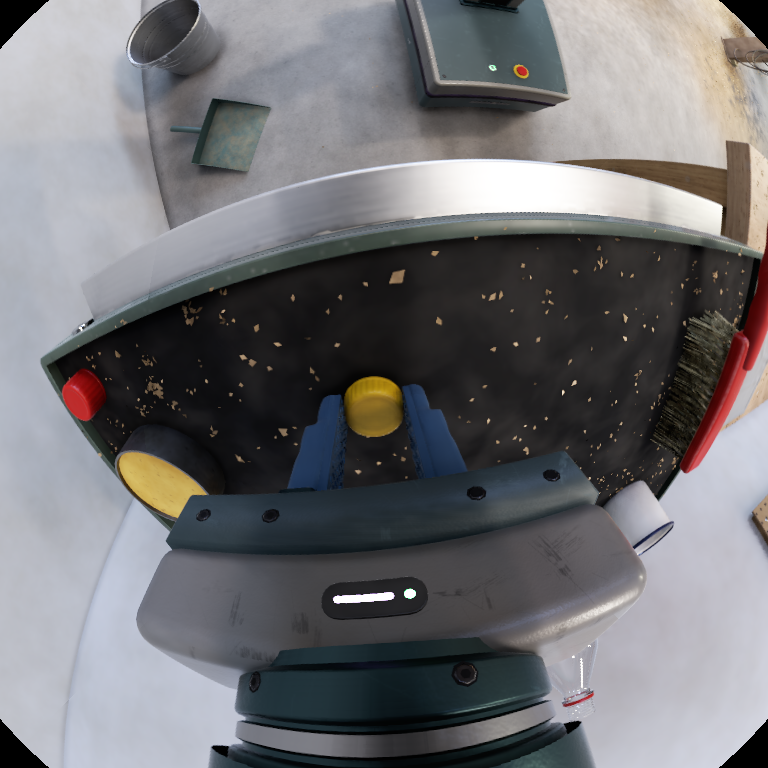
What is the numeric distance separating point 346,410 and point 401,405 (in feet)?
0.090

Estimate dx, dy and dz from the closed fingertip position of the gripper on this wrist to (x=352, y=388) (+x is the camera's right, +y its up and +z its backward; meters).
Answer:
(-0.011, 0.010, 0.009)

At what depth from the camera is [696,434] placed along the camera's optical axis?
17.9 centimetres

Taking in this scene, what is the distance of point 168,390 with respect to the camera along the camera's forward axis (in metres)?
0.170

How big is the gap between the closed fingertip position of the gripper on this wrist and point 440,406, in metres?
0.050

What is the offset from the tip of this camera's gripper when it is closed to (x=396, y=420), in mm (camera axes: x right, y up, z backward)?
(12, -7, 6)

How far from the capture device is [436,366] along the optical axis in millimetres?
175

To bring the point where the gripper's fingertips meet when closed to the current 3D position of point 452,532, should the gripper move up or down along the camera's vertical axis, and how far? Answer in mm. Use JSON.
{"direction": "down", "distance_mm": 19}

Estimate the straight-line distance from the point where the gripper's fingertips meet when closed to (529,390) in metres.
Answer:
0.107

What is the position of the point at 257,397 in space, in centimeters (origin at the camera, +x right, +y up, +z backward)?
(-7.8, -0.8, -17.9)

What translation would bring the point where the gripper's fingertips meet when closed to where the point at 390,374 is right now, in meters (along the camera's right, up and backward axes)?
(0.009, 0.017, -0.013)

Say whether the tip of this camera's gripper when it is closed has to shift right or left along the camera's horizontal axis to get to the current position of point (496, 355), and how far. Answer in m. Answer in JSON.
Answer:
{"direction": "right", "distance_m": 0.072}

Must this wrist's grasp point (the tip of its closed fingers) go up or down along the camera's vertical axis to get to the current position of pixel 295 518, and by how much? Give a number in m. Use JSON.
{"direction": "down", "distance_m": 0.020}

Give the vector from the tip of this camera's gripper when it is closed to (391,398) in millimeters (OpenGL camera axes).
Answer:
(9, 5, 14)

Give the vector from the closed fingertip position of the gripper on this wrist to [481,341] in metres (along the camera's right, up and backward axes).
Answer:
(0.061, 0.036, -0.005)

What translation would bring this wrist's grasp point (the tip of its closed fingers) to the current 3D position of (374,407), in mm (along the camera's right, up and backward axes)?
(1, 0, 12)

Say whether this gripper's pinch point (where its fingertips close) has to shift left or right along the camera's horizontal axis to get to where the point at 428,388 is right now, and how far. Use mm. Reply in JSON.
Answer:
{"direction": "right", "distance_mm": 32}

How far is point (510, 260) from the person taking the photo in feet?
0.466

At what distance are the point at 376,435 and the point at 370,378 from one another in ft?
0.102

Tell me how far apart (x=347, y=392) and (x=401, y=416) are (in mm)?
30
